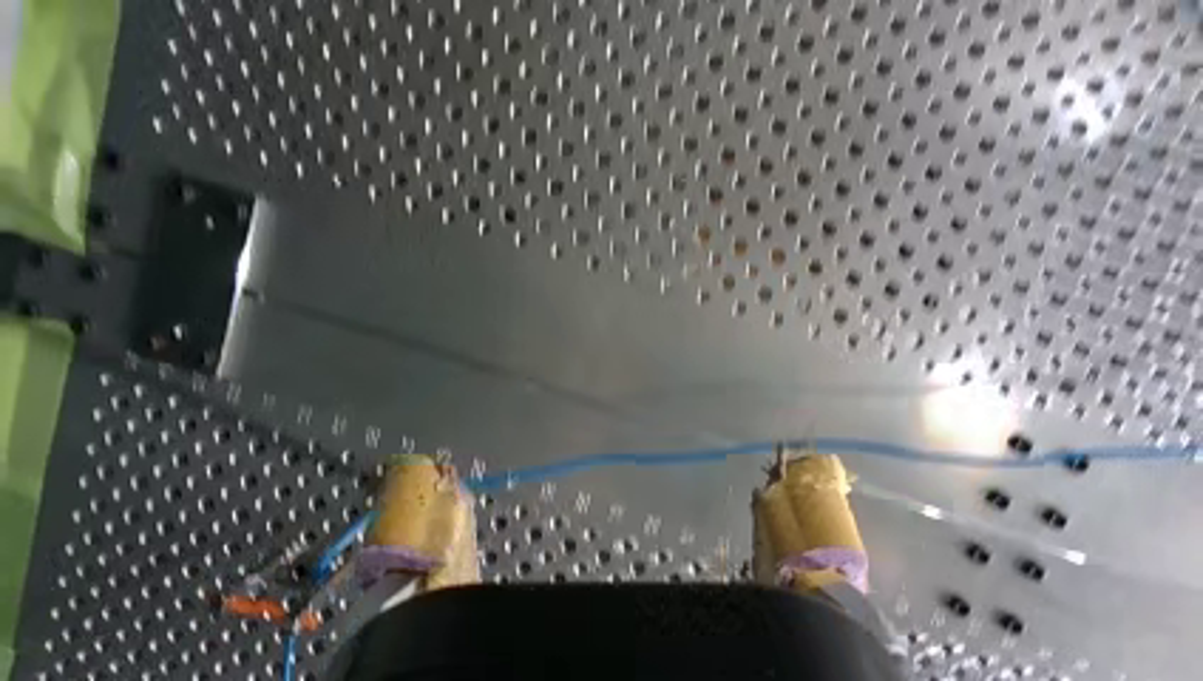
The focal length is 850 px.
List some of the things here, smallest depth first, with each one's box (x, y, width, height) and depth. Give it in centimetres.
1. orange wire connector: [221, 596, 100, 37]; 31.1 cm
2. black metal bracket: [0, 176, 255, 196]; 46.0 cm

